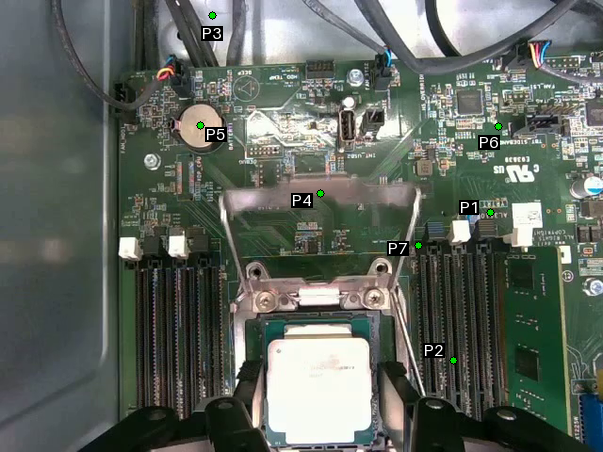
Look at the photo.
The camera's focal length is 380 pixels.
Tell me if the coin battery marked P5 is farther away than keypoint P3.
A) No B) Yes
A)

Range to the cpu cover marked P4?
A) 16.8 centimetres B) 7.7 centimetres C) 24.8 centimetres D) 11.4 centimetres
A)

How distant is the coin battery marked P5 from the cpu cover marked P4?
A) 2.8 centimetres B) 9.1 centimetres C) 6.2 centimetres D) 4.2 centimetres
C)

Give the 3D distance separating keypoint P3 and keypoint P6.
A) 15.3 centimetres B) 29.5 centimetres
A)

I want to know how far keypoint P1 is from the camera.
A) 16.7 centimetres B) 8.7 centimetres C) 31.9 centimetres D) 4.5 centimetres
A)

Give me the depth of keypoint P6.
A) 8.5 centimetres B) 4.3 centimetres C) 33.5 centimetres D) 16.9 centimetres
D)

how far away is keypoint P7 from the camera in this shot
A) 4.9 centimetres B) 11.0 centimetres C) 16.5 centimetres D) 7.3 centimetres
C)

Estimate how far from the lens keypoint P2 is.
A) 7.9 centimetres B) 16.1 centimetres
B)

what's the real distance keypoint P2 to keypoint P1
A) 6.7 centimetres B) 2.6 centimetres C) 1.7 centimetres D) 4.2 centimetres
A)

